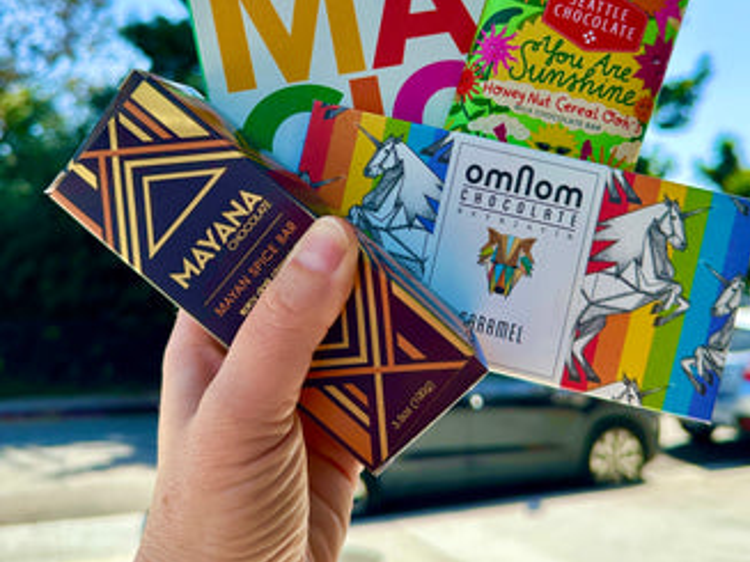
Query: The rainbow striped packaging @ (551, 255) — real length?
Result: 5.7 inches.
Query: What is the real-world size of the mayana chocolate bar @ (241, 246) at its longest?
Result: 5.2 inches.
Query: What's the z-distance of the floral packaging @ (572, 44) from the camera?
Result: 16.5 inches.
